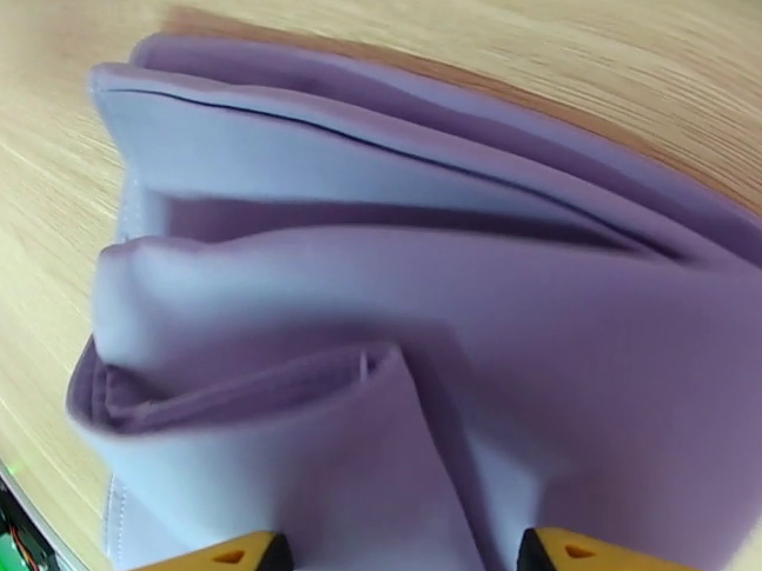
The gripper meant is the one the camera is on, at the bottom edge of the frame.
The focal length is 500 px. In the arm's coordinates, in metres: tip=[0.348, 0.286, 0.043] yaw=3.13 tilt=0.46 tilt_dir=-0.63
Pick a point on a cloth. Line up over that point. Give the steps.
Cloth: pixel (412, 323)
Spot straight below the gripper: (416, 541)
Gap right in the picture ≈ -0.005 m
Gap up in the picture ≈ 0.043 m
Picture right, in the arm's axes = (cos(yaw), sin(yaw)) = (cos(3.13), sin(3.13)) = (-1.000, 0.012)
Picture up, in the arm's axes = (-sin(yaw), cos(yaw)) = (-0.012, -1.000)
Move = gap right * picture right + gap up * picture up = -0.005 * (-1.000, 0.012) + 0.043 * (-0.012, -1.000) = (0.004, -0.043) m
Goal = tip + move = (0.348, 0.286) + (0.004, -0.043) = (0.352, 0.243) m
Length of the move = sqrt(0.004^2 + (-0.043)^2) = 0.043 m
Lined up before moving (within 0.02 m)? 0.043 >= 0.02, so no
